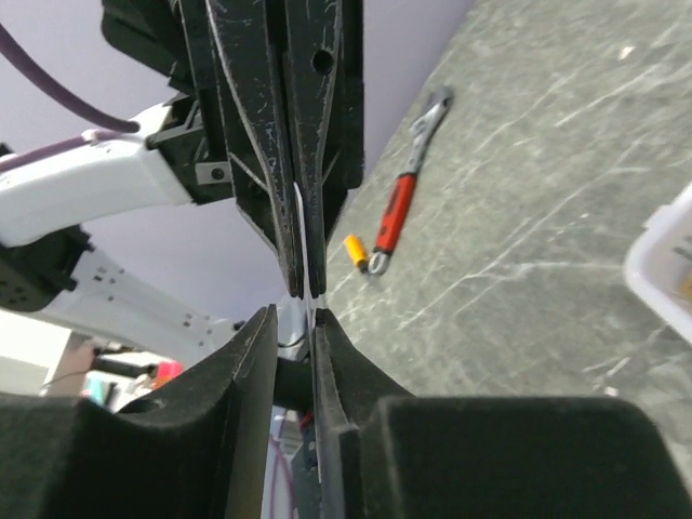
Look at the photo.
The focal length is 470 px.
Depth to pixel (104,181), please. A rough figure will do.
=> Roughly 13 inches.
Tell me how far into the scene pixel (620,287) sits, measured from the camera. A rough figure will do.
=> Roughly 12 inches.
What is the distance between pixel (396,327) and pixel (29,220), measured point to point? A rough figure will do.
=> Roughly 14 inches.
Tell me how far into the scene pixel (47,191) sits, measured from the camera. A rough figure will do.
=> Roughly 13 inches.
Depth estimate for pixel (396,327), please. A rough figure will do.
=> Roughly 20 inches.
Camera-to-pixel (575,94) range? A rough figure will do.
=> Roughly 16 inches.
